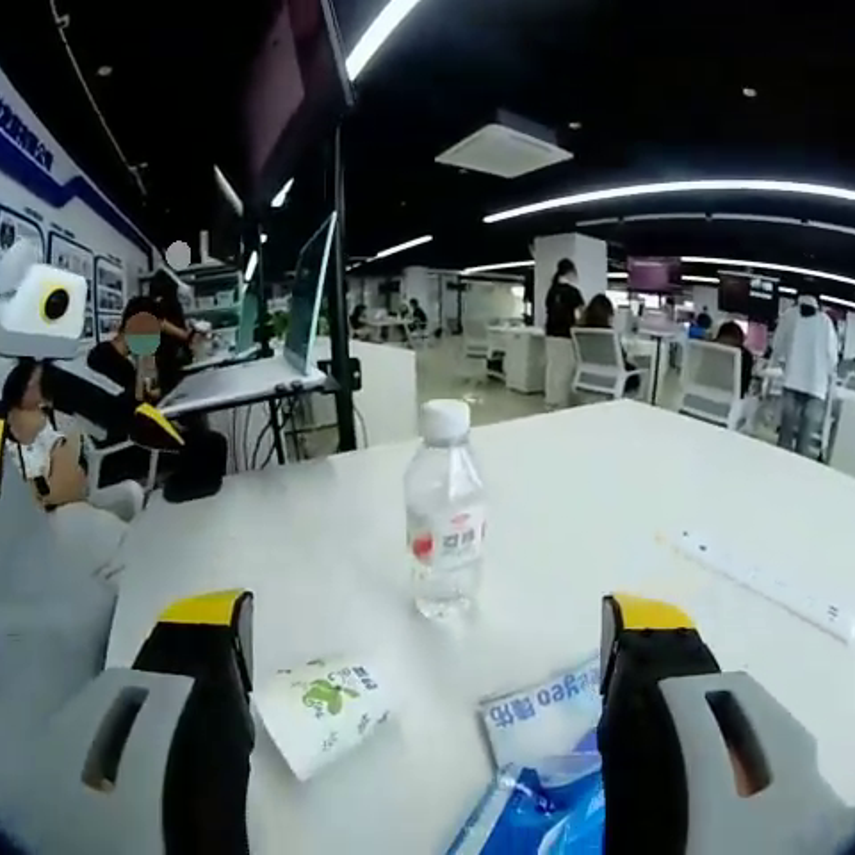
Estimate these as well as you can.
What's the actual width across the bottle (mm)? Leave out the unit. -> 57
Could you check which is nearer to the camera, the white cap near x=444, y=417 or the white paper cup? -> white paper cup
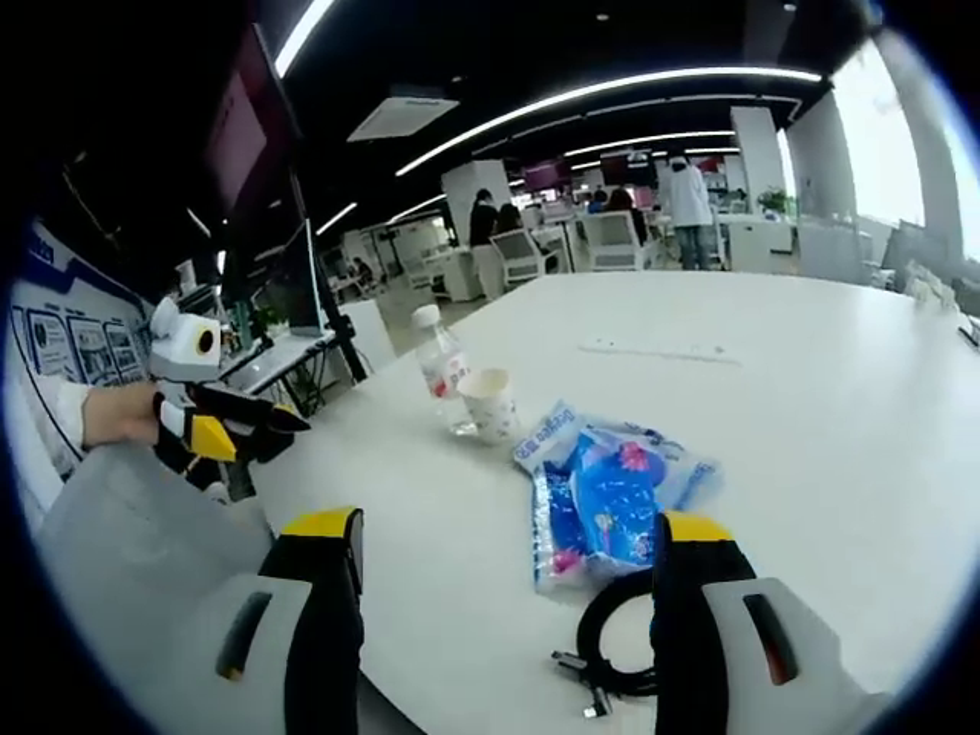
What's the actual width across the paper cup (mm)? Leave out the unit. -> 52
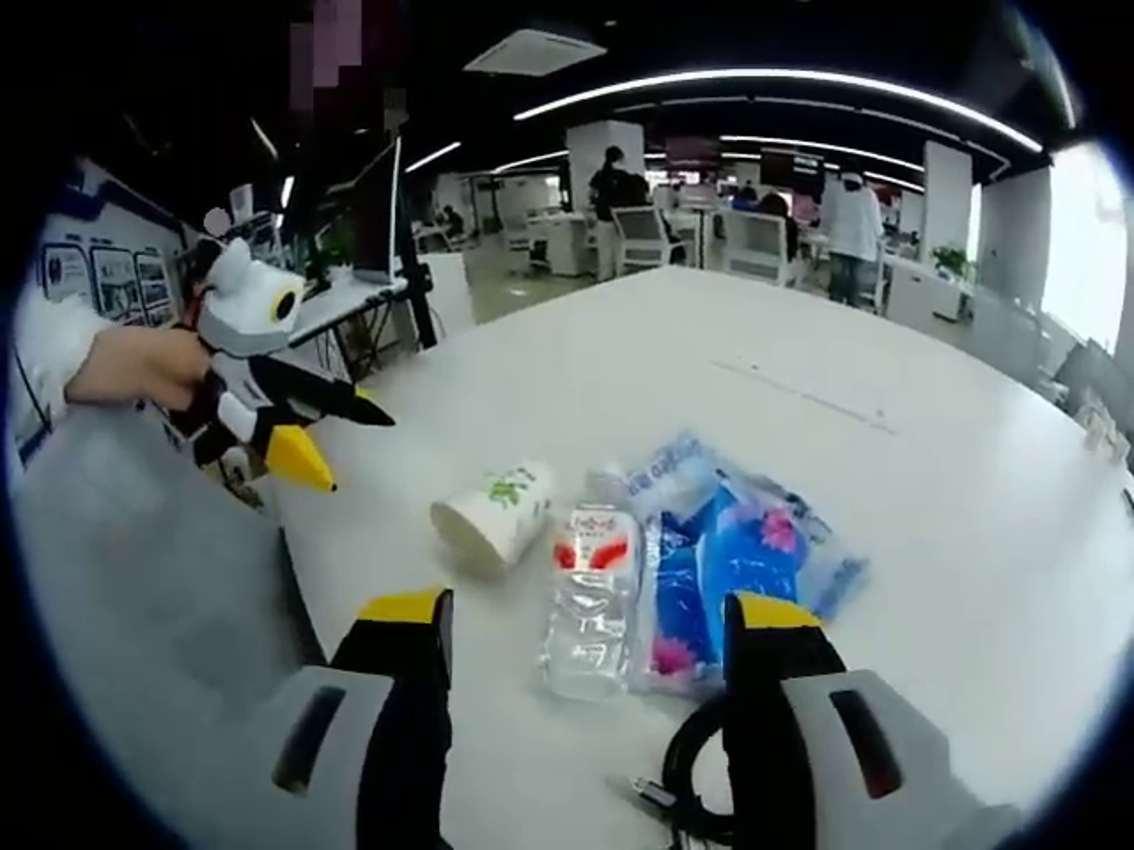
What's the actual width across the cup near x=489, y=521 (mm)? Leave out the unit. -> 57
